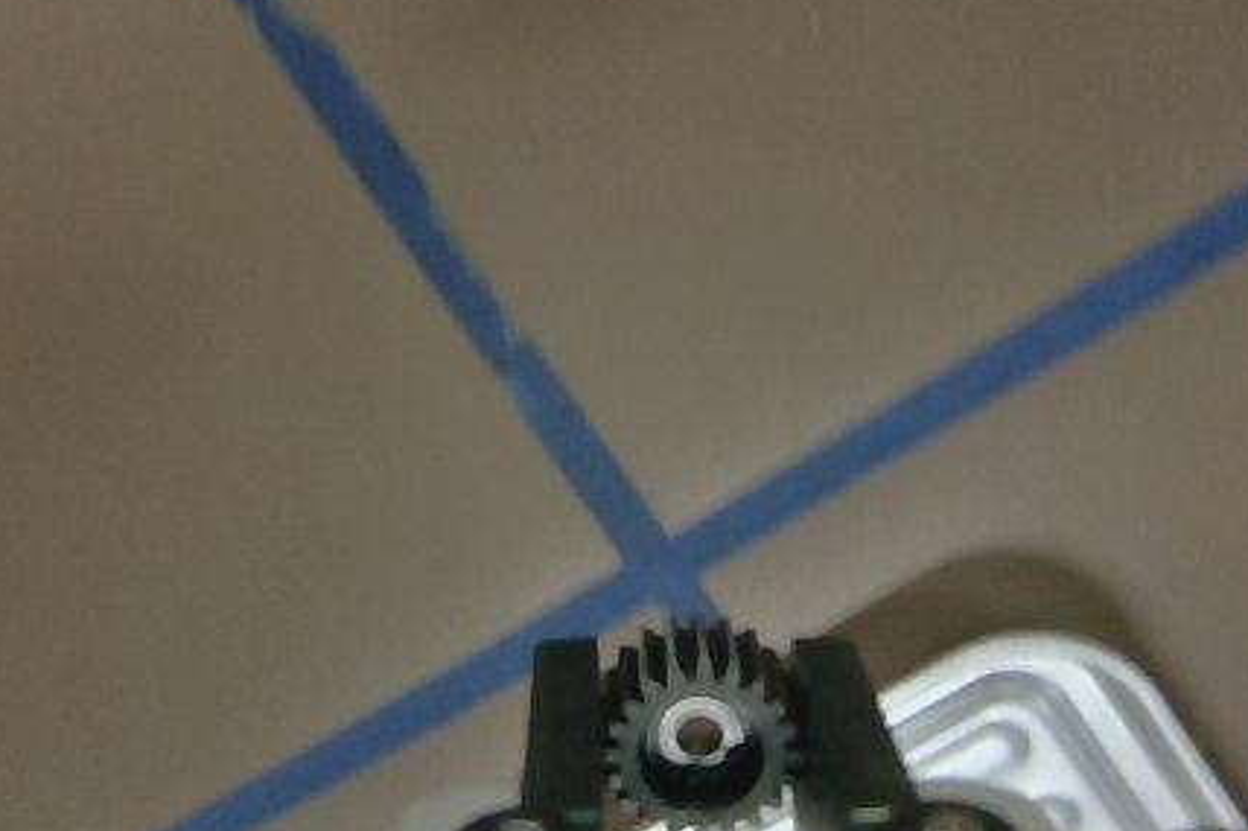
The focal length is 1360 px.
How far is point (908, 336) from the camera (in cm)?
24.2
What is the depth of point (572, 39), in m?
0.23
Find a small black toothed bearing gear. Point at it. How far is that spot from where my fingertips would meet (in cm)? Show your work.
Where the fingertips would meet: pixel (694, 724), depth ≈ 16.0 cm
Small black toothed bearing gear: pixel (701, 753), depth ≈ 13.8 cm
Forward = object depth - fingertip depth = 13.8 - 16.0 = -2.2 cm
Right of the fingertips ≈ -0.1 cm
Down from the fingertips ≈ -0.5 cm
Total distance = sqrt(forward^2 + right^2 + down^2) = sqrt((-2.2)^2 + (-0.1)^2 + (-0.5)^2) = 2.3 cm
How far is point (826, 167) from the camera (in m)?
0.23
